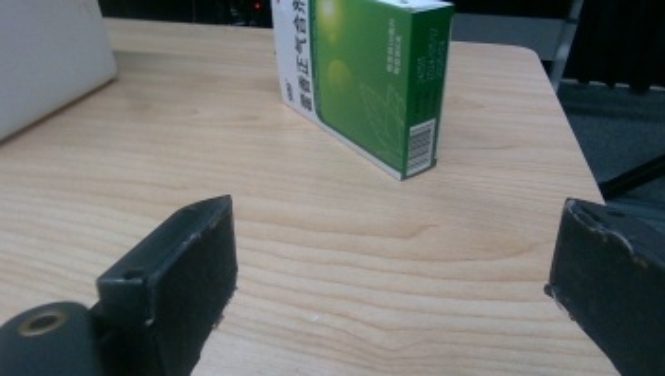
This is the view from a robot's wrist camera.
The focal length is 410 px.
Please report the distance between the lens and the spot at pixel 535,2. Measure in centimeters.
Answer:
About 145.0 cm from the camera.
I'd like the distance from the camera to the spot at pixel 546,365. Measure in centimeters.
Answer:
Close to 13.9 cm.
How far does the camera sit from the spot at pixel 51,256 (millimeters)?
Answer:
190 mm.
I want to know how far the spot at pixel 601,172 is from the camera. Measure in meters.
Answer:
It's about 1.239 m away.
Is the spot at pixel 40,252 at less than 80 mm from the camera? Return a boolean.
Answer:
false
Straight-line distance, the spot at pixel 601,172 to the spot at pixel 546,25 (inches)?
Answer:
The distance is about 19.7 in.
